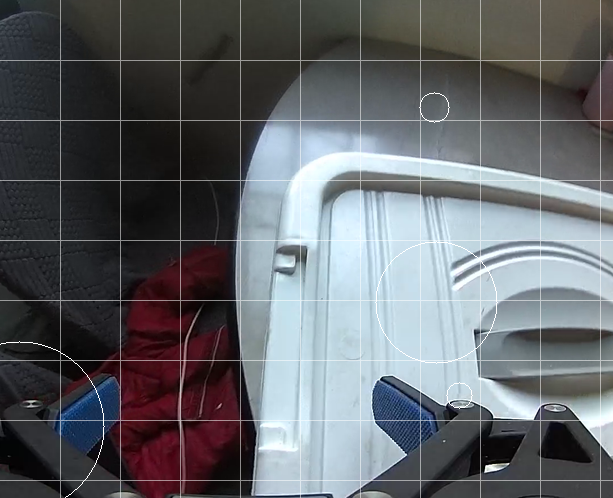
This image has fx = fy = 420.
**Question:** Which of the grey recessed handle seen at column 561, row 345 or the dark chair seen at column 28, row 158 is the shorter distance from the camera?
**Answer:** grey recessed handle

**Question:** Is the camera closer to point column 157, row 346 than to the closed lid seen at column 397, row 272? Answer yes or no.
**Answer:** No

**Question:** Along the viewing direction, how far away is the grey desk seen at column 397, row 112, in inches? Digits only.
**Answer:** 24.2

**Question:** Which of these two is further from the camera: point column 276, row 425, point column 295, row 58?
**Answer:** point column 295, row 58

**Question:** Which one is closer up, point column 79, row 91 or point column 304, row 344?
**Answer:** point column 304, row 344

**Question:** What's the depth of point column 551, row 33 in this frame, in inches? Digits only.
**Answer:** 26.1

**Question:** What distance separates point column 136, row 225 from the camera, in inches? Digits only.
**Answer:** 30.6

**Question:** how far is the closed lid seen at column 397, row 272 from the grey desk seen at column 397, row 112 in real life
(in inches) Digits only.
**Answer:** 17.8

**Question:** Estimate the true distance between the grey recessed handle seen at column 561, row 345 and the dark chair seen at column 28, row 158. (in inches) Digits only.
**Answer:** 27.2

